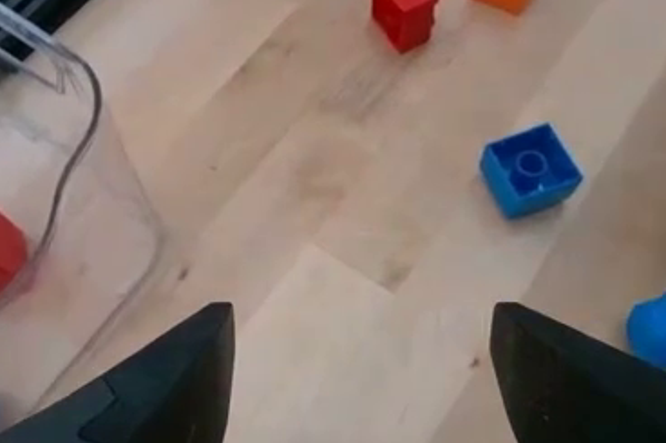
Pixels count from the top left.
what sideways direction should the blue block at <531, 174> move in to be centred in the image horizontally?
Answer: left
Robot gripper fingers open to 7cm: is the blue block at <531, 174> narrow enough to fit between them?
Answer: yes
